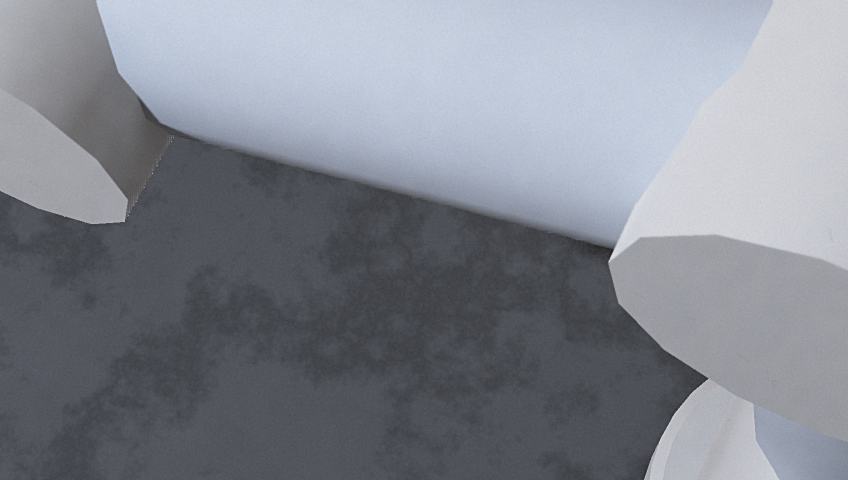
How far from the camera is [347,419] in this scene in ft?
2.016

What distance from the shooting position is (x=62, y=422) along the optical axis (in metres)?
0.615

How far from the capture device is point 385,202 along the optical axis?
64.4cm

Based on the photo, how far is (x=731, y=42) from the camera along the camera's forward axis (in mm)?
317

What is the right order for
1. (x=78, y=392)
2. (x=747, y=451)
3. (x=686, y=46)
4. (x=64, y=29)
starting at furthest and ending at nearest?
1. (x=78, y=392)
2. (x=747, y=451)
3. (x=64, y=29)
4. (x=686, y=46)

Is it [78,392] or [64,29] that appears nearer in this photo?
[64,29]

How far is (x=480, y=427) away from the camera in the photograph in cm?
61.3

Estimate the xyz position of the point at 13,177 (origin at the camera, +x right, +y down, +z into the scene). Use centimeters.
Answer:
(-9.9, -1.5, 41.7)

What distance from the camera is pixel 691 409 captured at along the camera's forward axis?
57.9 cm

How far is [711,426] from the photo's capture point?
0.576 metres

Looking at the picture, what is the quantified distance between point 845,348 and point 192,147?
383mm

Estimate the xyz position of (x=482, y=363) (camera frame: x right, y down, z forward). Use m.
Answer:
(0.021, 0.044, 0.621)

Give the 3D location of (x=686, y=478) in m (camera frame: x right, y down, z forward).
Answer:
(0.087, 0.079, 0.570)

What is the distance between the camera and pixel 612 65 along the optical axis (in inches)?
12.75

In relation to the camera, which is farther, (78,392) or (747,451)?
(78,392)

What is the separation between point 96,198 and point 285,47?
75mm

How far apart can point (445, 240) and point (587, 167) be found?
30.9cm

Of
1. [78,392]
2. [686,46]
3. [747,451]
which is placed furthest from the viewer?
[78,392]

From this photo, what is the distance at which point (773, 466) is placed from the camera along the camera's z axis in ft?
1.512

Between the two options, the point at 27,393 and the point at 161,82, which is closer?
the point at 161,82

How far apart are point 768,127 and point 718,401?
293mm

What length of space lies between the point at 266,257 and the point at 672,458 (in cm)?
16.8

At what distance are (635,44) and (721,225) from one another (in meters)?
0.047
